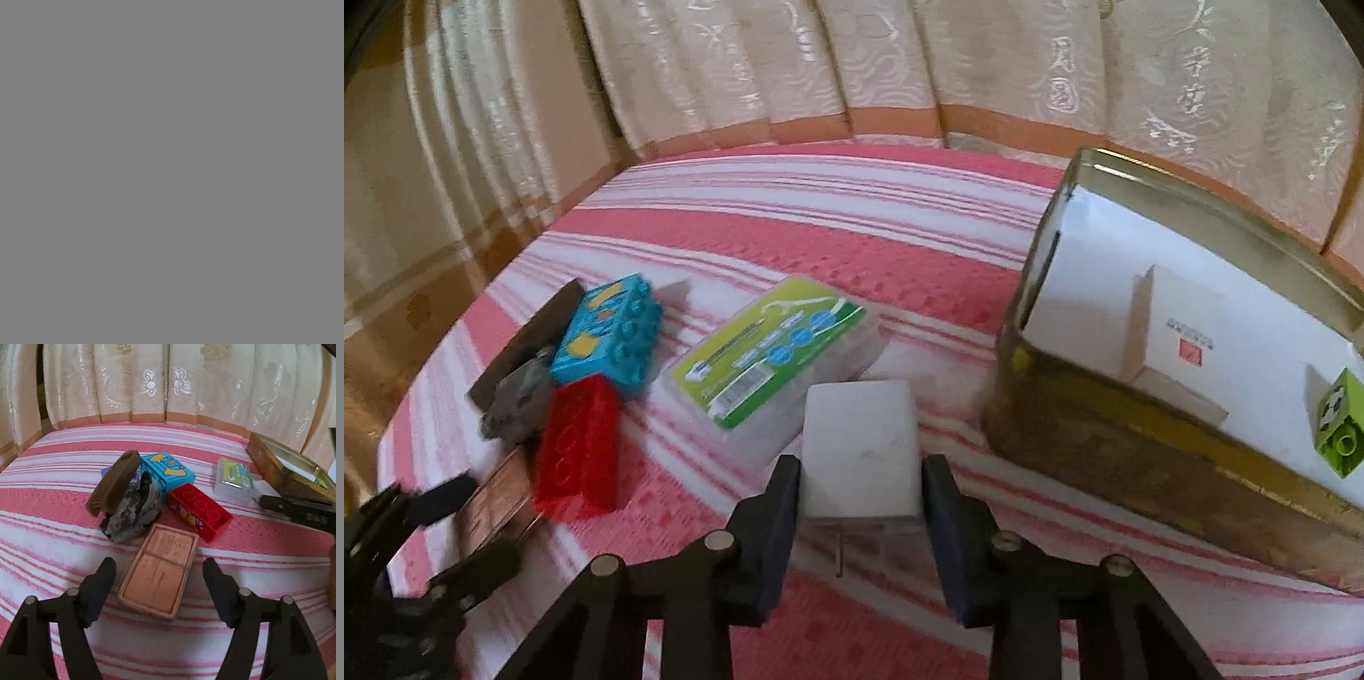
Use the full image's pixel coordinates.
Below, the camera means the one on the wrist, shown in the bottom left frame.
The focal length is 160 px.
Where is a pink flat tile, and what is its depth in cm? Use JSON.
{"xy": [161, 570], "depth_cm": 10.8}
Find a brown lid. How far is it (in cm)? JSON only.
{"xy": [114, 482], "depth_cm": 13.3}
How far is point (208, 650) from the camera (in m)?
0.083
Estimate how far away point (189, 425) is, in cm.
39.5
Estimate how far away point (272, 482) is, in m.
0.212
